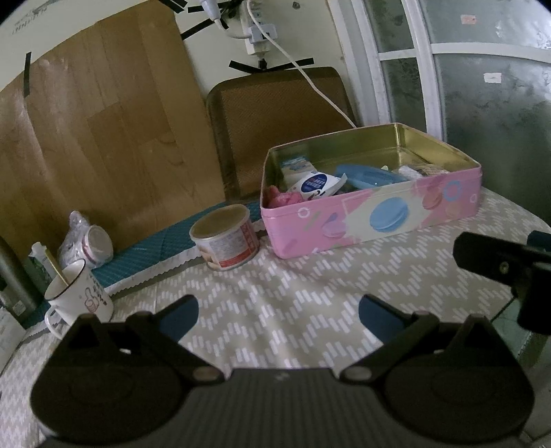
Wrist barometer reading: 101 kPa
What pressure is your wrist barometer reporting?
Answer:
My wrist barometer is reporting 101 kPa.
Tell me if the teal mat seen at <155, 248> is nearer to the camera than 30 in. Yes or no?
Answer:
Yes.
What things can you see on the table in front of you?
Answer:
A pink box of items, a can, a mug, and a plastic-wrapped item.
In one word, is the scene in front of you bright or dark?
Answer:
Bright
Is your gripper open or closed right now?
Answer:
My gripper is open.
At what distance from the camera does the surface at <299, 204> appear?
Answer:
10.8 in.
